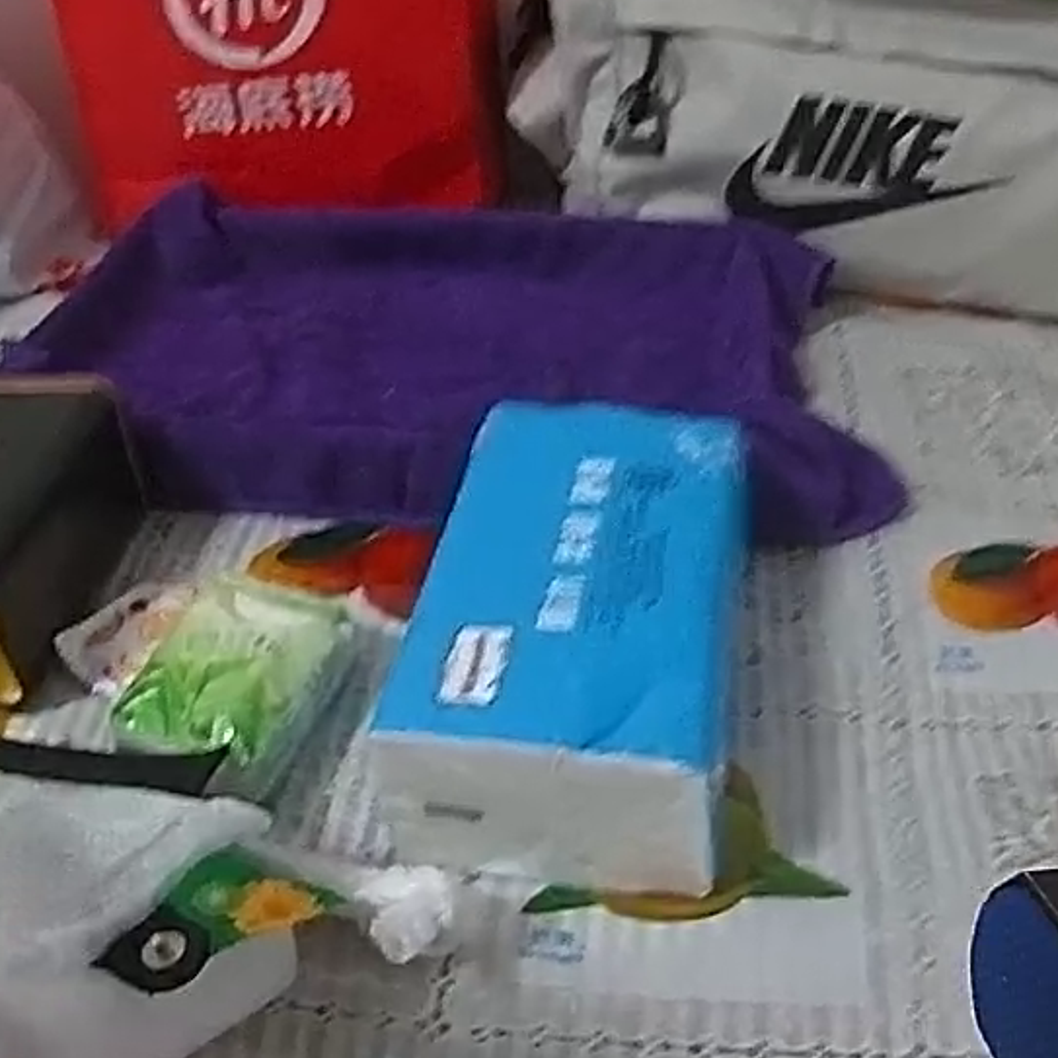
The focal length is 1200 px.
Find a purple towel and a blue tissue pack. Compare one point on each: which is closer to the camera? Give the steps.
Purple towel: at (283, 359), depth ≈ 55.9 cm
Blue tissue pack: at (554, 712), depth ≈ 29.7 cm
Depths: 29.7 < 55.9
Closer: blue tissue pack
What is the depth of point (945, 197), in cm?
53.5
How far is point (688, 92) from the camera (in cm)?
55.6
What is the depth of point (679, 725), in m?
0.294
